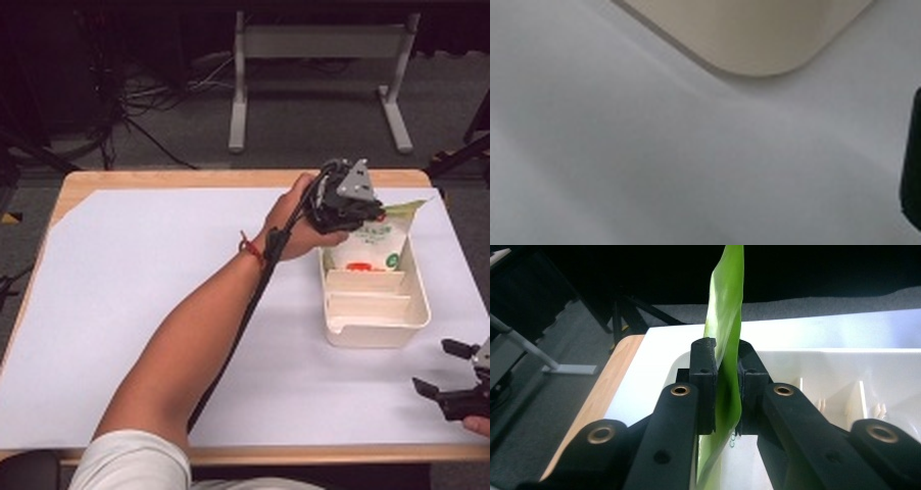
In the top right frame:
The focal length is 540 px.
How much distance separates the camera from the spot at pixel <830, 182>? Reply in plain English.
From the lens, the spot at pixel <830, 182> is about 0.153 m away.
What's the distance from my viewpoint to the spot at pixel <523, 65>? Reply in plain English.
The depth at the spot at pixel <523, 65> is 0.159 m.
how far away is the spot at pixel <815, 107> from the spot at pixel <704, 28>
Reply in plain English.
The distance separating the spot at pixel <704, 28> and the spot at pixel <815, 107> is roughly 0.043 m.
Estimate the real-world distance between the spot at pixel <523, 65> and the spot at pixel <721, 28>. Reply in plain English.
The distance from the spot at pixel <523, 65> to the spot at pixel <721, 28> is 0.062 m.
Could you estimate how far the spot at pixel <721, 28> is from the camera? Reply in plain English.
Seen from the camera, the spot at pixel <721, 28> lies at a depth of 0.145 m.
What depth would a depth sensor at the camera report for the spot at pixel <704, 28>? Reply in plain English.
The depth at the spot at pixel <704, 28> is 0.149 m.
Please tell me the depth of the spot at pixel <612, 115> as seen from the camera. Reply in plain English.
The depth of the spot at pixel <612, 115> is 0.154 m.
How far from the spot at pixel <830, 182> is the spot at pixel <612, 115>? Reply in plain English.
A straight line from the spot at pixel <612, 115> to the spot at pixel <830, 182> would be 0.063 m long.
